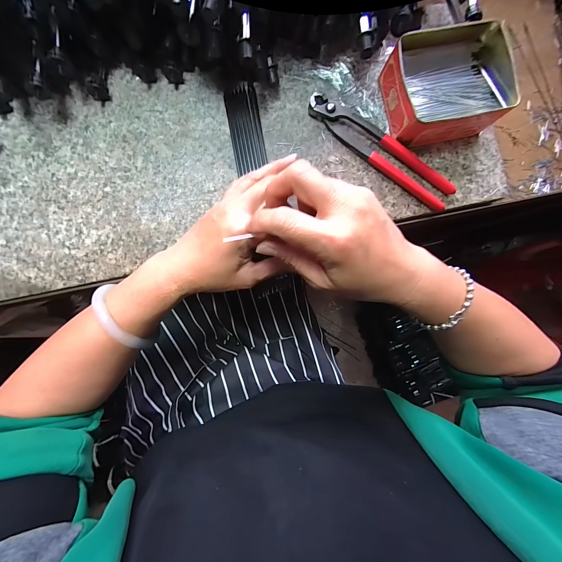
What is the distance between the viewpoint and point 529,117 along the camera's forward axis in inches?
13.49

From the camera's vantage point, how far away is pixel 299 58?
30.1 cm

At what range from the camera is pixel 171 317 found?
0.418 m

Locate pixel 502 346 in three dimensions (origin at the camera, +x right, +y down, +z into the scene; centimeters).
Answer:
(18.3, 5.4, 20.9)

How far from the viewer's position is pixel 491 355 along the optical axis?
219mm

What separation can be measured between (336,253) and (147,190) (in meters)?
0.243

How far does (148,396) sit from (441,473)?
1.268 ft

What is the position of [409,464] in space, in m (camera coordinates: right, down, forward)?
(0.106, 0.151, 0.208)

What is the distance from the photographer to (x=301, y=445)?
8.98 inches

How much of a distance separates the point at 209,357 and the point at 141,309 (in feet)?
0.813

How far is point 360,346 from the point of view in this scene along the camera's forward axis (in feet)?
3.556

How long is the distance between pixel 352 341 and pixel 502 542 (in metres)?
0.957

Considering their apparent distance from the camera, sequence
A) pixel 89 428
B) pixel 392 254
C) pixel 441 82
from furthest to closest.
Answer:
pixel 441 82, pixel 89 428, pixel 392 254

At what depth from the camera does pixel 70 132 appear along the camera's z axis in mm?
282

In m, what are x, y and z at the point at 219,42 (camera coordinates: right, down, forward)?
(-0.057, -0.222, 0.235)

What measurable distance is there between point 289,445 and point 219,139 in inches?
12.98

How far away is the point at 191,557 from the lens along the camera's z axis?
0.154m

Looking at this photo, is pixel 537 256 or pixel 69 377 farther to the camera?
pixel 537 256

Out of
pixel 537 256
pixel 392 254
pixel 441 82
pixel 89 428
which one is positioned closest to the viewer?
pixel 392 254

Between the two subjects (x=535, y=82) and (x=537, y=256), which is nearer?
(x=535, y=82)

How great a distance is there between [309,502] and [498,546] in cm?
11.8

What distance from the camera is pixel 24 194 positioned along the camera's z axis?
0.279 meters
